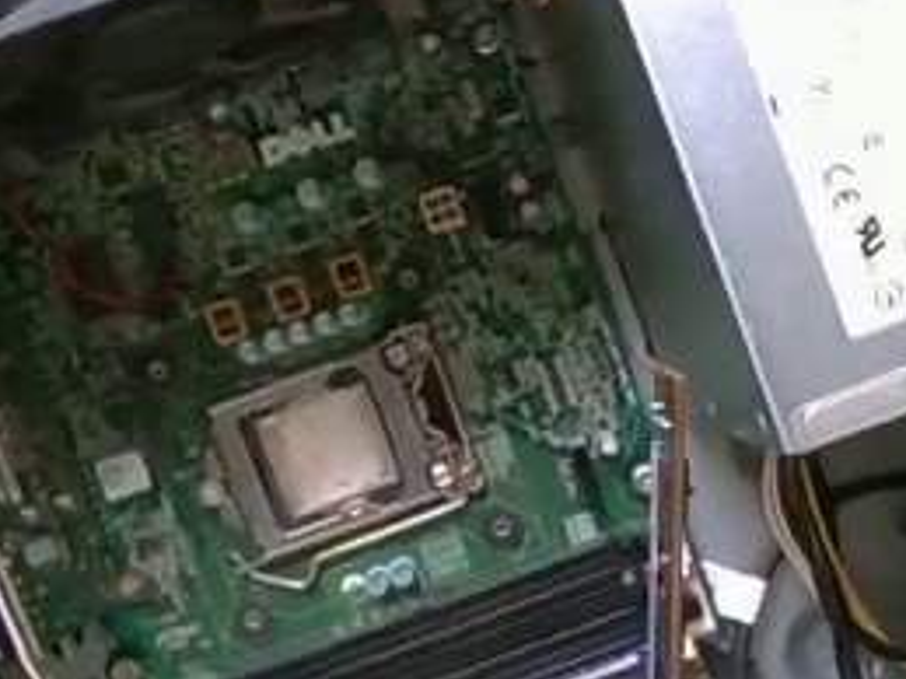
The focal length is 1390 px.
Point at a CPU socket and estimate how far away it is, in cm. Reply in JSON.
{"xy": [348, 453], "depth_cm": 38.7}
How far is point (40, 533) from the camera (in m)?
0.344
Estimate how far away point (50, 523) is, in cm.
35.1
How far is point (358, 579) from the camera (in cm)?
39.3
